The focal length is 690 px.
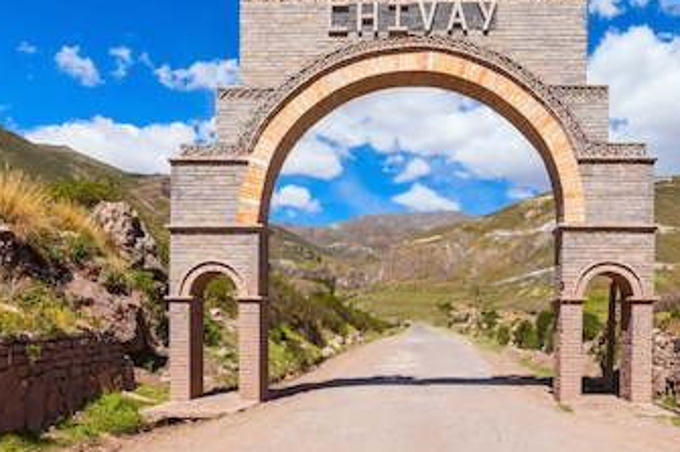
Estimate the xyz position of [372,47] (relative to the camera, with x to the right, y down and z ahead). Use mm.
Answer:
(711, -3762, 14462)

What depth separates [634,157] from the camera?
13.4m

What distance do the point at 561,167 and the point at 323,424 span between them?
7.07 metres

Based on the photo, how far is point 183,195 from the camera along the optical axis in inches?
566

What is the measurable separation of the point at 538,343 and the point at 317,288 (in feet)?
75.3

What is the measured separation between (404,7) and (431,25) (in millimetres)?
694

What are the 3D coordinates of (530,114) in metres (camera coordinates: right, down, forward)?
(3.97, -2.32, 14.01)

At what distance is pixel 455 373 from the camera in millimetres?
19163

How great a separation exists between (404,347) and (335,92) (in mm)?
18683

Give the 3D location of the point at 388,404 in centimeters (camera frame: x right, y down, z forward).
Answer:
(91, 324, 1257)

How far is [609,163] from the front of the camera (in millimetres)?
13535

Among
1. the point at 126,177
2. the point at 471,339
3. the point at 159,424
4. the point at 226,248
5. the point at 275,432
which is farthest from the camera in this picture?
the point at 126,177

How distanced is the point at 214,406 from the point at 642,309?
27.5ft

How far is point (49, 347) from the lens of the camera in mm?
10046

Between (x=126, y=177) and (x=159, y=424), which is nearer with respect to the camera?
(x=159, y=424)

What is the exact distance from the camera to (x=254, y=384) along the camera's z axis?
14.0 metres

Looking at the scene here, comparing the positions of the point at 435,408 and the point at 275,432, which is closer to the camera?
the point at 275,432

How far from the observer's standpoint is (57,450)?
29.7 ft

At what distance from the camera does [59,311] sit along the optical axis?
37.6 feet

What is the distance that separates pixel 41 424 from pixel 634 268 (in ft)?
34.7

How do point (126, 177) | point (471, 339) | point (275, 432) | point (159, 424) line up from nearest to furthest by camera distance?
point (275, 432) < point (159, 424) < point (471, 339) < point (126, 177)

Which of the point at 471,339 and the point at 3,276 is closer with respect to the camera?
the point at 3,276

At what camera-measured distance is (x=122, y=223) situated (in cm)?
1660
